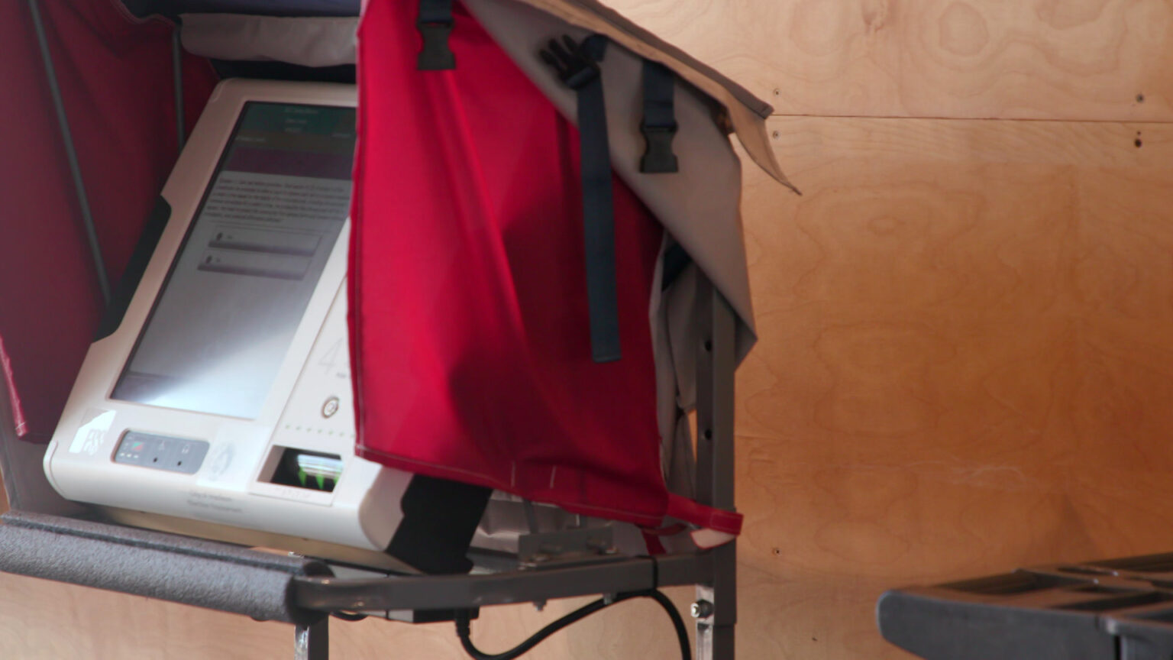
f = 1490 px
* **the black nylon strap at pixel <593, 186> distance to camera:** 108 cm
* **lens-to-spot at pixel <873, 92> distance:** 153 cm
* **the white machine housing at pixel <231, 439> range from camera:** 116 cm
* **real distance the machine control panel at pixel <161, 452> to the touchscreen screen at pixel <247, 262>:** 18 cm
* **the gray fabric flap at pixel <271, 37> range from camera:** 129 cm
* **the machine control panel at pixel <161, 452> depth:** 118 cm
